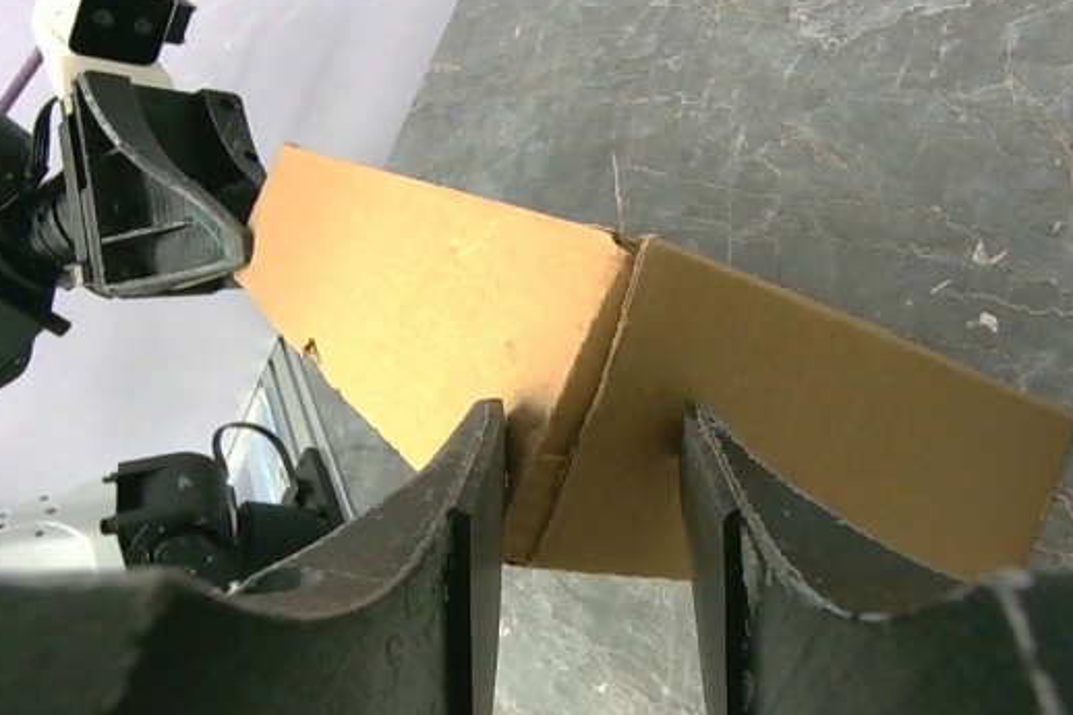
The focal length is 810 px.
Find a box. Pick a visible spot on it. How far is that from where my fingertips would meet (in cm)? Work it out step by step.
Where the fingertips would meet: pixel (599, 421), depth ≈ 14.9 cm
Box: pixel (433, 299), depth ≈ 18.6 cm
Forward = object depth − fingertip depth = 18.6 − 14.9 = 3.7 cm
Right of the fingertips ≈ -3.8 cm
Down from the fingertips ≈ -2.3 cm
Straight-line distance = √(forward² + right² + down²) = √(3.7² + (-3.8)² + (-2.3)²) = 5.8 cm
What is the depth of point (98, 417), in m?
0.82
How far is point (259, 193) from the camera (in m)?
0.34
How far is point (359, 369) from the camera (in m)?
0.21
